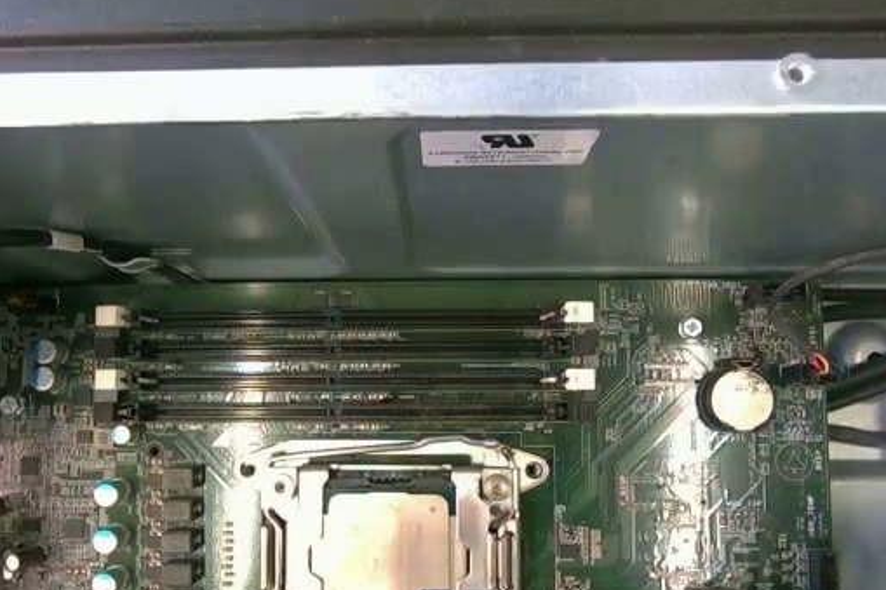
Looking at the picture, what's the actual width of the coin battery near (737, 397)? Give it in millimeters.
24 mm wide.

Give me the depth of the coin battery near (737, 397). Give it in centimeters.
22.0 cm, roughly.

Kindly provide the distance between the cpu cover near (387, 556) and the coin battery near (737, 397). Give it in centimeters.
It's about 12.2 cm.

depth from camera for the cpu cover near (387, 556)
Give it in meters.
About 0.217 m.

